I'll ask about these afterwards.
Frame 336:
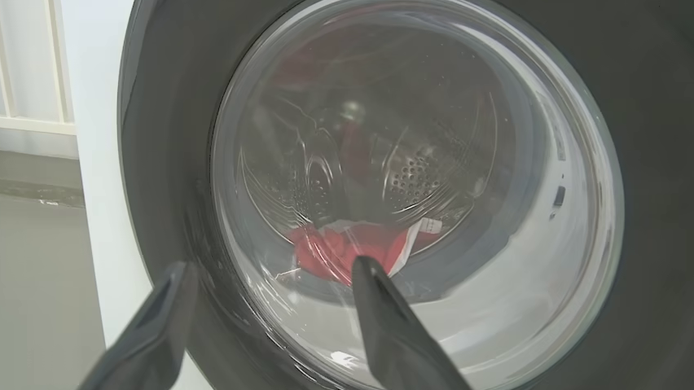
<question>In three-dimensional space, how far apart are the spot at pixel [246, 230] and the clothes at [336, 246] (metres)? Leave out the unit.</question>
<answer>0.113</answer>
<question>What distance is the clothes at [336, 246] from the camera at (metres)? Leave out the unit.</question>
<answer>0.485</answer>
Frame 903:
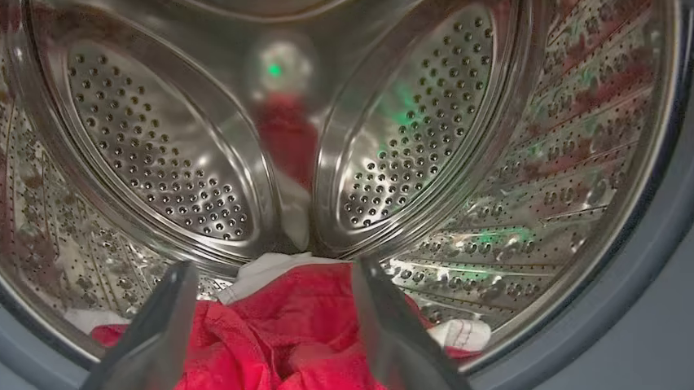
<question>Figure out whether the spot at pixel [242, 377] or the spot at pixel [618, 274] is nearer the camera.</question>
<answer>spot at pixel [618, 274]</answer>
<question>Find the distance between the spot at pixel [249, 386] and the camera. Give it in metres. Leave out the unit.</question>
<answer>0.189</answer>
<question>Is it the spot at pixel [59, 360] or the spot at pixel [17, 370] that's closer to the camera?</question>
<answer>spot at pixel [17, 370]</answer>
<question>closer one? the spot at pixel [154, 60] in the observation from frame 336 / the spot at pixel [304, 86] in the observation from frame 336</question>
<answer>spot at pixel [154, 60] in the observation from frame 336</answer>
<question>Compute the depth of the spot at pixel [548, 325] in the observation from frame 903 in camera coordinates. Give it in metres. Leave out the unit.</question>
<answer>0.191</answer>
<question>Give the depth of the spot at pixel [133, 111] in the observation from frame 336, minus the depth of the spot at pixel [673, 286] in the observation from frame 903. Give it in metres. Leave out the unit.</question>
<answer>0.181</answer>
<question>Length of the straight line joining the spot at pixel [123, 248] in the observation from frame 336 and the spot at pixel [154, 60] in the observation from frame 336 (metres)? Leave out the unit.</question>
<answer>0.218</answer>
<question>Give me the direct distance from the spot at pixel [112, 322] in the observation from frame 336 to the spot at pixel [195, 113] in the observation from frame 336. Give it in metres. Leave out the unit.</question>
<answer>0.297</answer>
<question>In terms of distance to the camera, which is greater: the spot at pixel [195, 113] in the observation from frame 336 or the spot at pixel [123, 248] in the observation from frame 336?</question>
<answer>spot at pixel [123, 248] in the observation from frame 336</answer>
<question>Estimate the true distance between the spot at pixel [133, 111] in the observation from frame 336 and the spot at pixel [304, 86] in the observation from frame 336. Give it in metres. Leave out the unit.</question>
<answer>0.164</answer>
